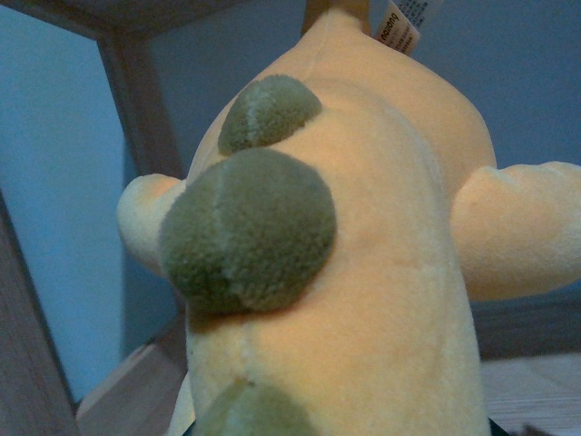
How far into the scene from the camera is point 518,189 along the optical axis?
110 millimetres

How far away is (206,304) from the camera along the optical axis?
67 millimetres

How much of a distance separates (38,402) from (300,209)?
23.1cm

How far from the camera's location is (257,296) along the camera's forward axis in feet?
0.208

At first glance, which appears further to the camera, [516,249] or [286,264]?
[516,249]

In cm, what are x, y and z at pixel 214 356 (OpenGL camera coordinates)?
(-1.5, -2.7, -7.2)

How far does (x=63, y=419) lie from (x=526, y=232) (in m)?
0.268

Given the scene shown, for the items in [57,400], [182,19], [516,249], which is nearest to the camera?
[516,249]

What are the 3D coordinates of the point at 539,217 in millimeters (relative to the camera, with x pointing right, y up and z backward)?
(74, 1, -106)

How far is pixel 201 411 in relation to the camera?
0.234 feet

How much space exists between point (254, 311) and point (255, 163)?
28 millimetres

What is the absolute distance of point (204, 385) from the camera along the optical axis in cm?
7.3

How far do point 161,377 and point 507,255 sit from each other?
0.305m

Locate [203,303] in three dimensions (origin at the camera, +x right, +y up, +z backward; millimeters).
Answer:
(-16, -15, -67)

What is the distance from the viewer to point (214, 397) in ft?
0.228

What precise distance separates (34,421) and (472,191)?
0.253 m

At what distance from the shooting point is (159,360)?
0.328 metres

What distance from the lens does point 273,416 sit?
0.061m

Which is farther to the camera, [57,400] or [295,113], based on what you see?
[57,400]

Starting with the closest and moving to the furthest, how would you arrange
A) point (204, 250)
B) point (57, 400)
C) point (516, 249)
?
1. point (204, 250)
2. point (516, 249)
3. point (57, 400)

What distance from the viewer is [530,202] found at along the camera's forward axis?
108mm

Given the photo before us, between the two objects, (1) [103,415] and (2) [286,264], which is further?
(1) [103,415]

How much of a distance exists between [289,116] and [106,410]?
0.284m
